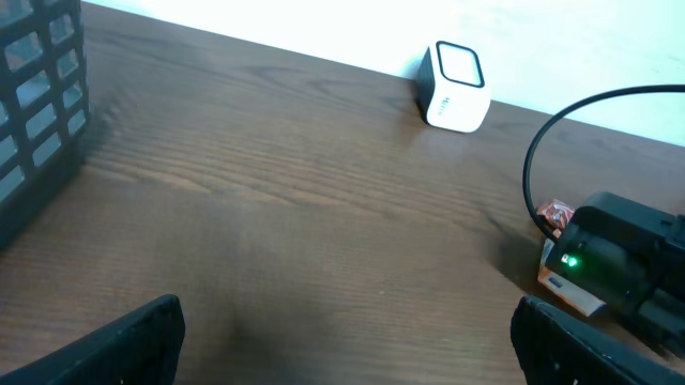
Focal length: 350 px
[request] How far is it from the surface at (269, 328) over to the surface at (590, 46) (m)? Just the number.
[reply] 0.678
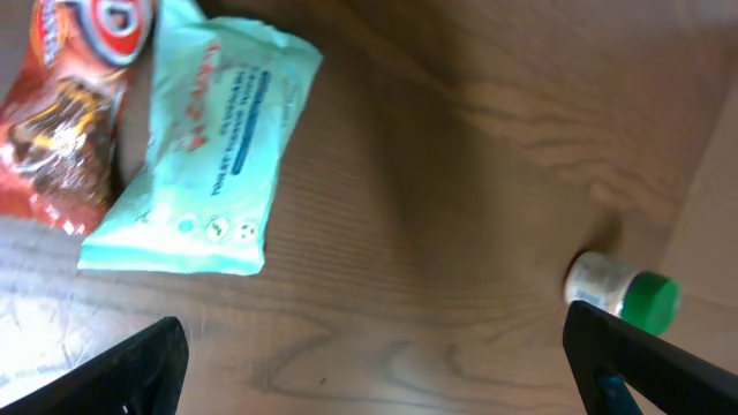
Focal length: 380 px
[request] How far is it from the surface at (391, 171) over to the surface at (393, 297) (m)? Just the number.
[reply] 0.099
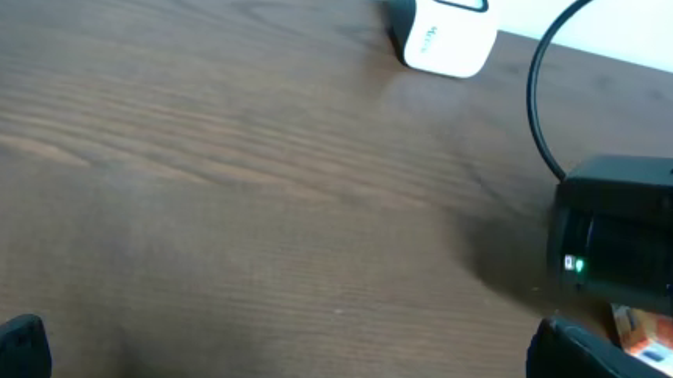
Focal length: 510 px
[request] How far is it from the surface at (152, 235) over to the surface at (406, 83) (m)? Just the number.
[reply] 0.302
